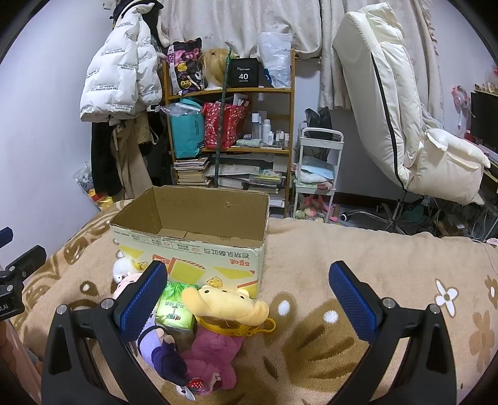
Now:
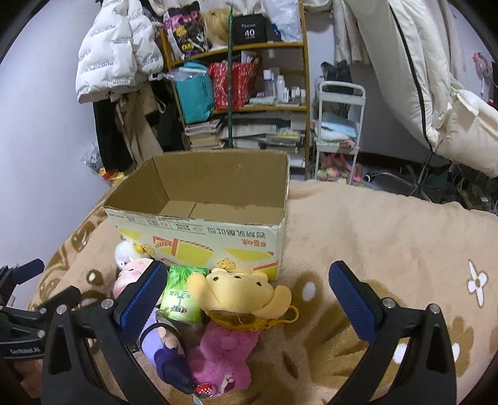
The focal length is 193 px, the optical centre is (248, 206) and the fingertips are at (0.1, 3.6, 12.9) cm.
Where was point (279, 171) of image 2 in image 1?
[259, 209]
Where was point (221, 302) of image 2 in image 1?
[211, 309]
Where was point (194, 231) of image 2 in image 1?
[192, 251]
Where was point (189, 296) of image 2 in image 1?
[183, 306]
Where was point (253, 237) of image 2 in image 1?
[239, 258]
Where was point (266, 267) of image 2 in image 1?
[248, 284]
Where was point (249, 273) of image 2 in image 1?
[234, 290]
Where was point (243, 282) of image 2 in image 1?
[230, 295]
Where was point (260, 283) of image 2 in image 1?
[243, 297]
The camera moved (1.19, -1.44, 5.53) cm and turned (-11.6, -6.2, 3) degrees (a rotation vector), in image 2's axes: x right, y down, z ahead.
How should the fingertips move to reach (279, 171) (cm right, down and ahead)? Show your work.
Match in image 1: (259, 209)
Lens distortion: small
Corrected for the turn = (259, 209) rotated by (11.6, 6.2, -3) degrees = (280, 168)
Shift in y = 168 − 171 = -3 px, too small to triangulate
Depth ≈ 28.8 cm
Right of the camera ≈ 4.8 cm
Down from the camera ≈ -5.4 cm
Offset = (right, down, depth) − fingertips = (4.8, -5.4, 28.8) − (0.1, 3.6, 12.9) = (4.7, -9.0, 15.9) cm
Between the fingers? no
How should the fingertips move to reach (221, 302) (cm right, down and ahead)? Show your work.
Match in image 1: (211, 309)
Lens distortion: too large to triangulate
Depth ≈ 17.9 cm
Right of the camera ≈ -2.8 cm
Down from the camera ≈ 9.8 cm
Offset = (right, down, depth) − fingertips = (-2.8, 9.8, 17.9) − (0.1, 3.6, 12.9) = (-2.9, 6.2, 5.0) cm
Between the fingers? no
